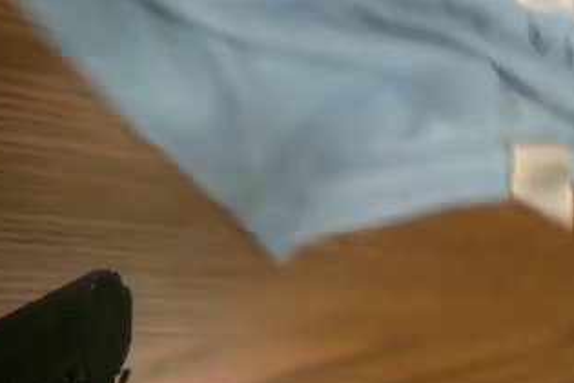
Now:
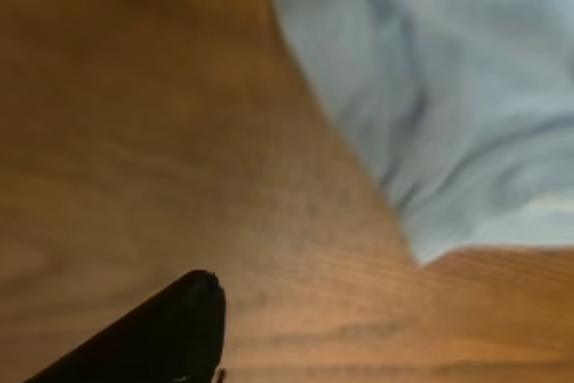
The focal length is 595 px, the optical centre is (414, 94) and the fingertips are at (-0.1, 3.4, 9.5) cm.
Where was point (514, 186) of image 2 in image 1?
[334, 167]
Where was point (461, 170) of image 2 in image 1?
[283, 160]
